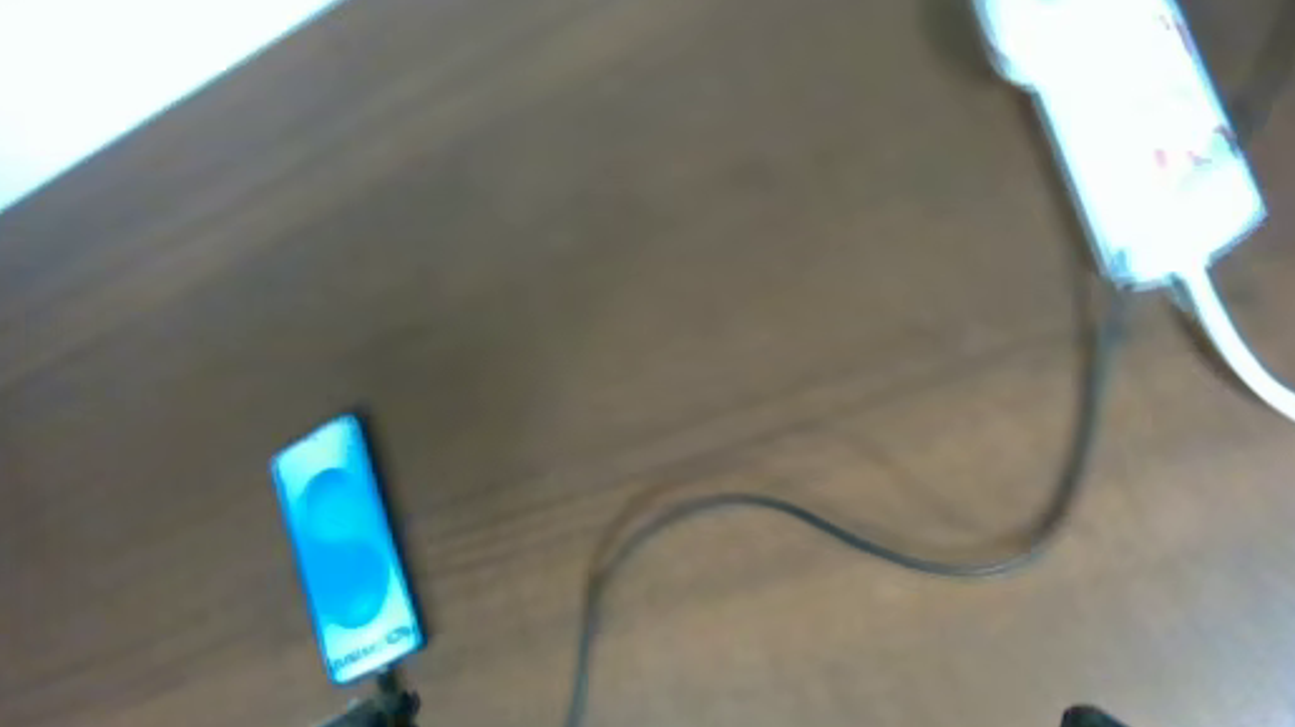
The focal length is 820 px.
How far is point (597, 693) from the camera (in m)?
0.448
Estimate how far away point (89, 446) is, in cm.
60.6
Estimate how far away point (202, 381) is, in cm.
57.7
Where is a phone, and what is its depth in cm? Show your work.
Position in the image: (343, 544)
Edges: (313, 431), (378, 669)
Apparent size = √((378 - 313)² + (669 - 431)²) = 247 px
True size ≈ 15.8 cm
Depth = focal length · true size / apparent size = 820 · 15.8 / 247 = 52.5 cm
